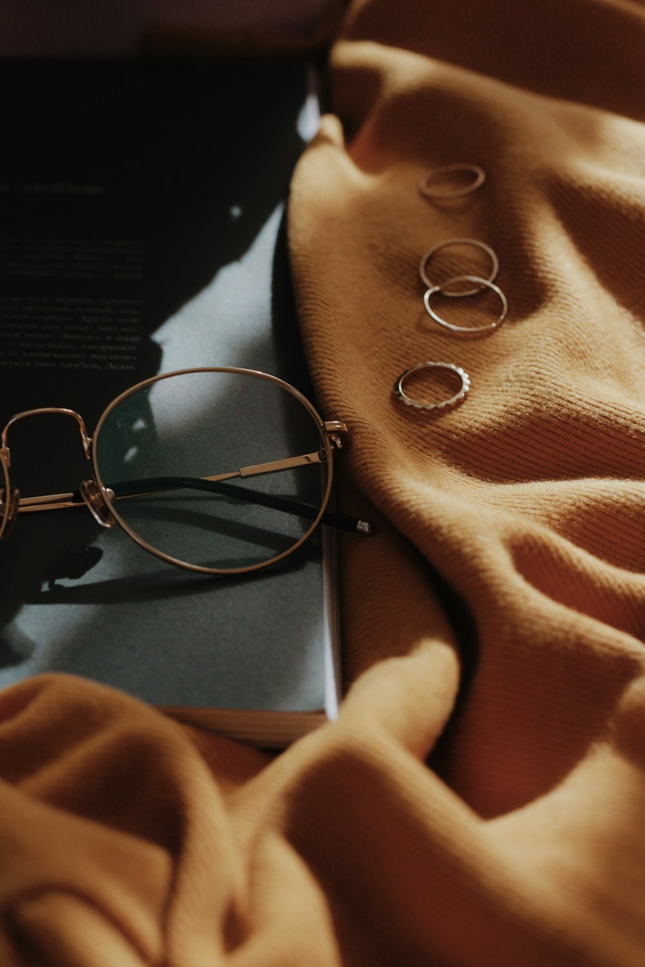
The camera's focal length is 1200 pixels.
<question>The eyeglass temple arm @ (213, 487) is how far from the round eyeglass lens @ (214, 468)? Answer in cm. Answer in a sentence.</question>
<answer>The estimated distance from the eyeglass temple arm @ (213, 487) to the round eyeglass lens @ (214, 468) is 0.5 cm.</answer>
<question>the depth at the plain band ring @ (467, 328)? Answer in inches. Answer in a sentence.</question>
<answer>Measured from the camera, the plain band ring @ (467, 328) is 11.2 in away.</answer>
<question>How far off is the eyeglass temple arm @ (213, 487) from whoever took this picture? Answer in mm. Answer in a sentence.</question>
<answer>The range from the camera to the eyeglass temple arm @ (213, 487) is 264 mm.</answer>
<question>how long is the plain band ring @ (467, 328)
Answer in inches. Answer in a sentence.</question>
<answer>Based on the photo, the length of the plain band ring @ (467, 328) is estimated at 0.8 in.</answer>
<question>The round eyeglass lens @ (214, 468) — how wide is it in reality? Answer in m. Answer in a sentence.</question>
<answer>The span of the round eyeglass lens @ (214, 468) from edge to edge is 0.052 m.</answer>
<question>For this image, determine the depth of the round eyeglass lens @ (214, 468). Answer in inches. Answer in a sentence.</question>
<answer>The round eyeglass lens @ (214, 468) is at a depth of 10.5 in.</answer>
